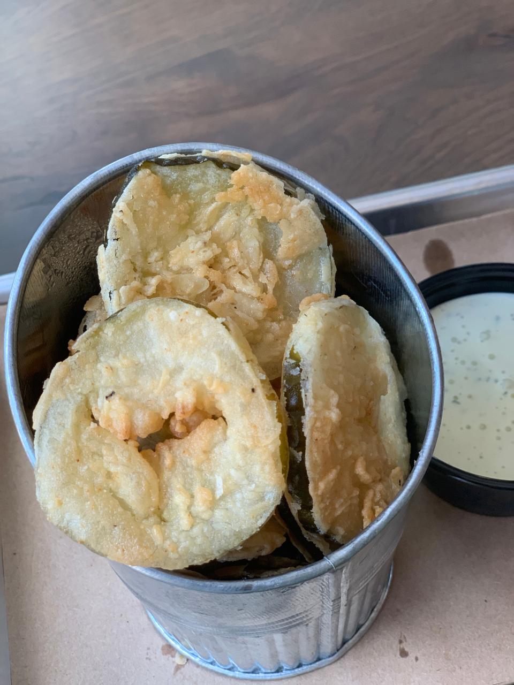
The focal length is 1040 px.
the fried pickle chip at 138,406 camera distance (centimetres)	20.5
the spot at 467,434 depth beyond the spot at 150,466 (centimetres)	8.2
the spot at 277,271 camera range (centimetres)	23.7
